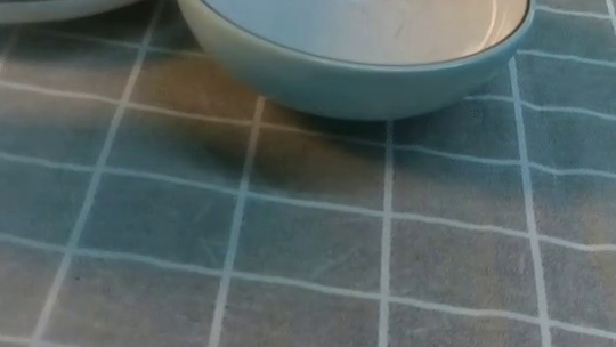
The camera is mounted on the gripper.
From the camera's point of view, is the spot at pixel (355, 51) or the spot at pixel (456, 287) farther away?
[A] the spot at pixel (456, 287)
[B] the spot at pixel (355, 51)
[B]
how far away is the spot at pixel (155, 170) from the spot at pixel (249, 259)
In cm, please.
5 cm
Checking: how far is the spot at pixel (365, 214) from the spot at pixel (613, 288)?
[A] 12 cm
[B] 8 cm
[B]
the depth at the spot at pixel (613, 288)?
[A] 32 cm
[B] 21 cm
[A]
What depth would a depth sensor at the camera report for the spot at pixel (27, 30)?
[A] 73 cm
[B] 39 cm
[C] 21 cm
[B]
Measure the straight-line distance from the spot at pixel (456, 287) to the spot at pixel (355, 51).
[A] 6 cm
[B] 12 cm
[B]
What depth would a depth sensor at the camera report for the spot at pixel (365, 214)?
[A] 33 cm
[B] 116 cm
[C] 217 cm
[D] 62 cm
[A]
